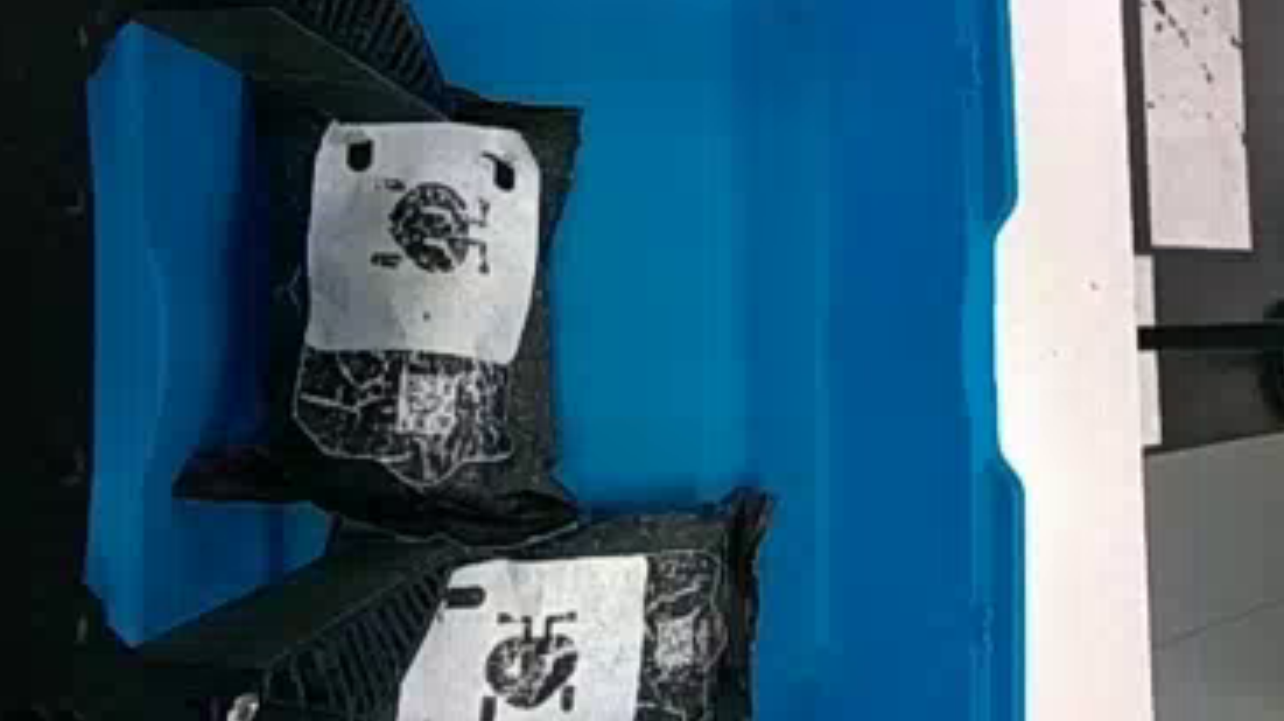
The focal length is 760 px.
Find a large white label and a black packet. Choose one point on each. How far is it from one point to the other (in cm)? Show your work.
Large white label: at (425, 201), depth ≈ 18.7 cm
Black packet: at (411, 442), depth ≈ 17.6 cm
Difference across the image ≈ 5.8 cm
Depth difference = 18.7 − 17.6 = 1.1 cm
Straight-line distance = √(difference across the image² + depth difference²) = √(5.8² + 1.1²) = 5.9 cm
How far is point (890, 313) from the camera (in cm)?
26.5
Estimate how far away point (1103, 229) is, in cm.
38.4
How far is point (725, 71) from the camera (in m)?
0.277
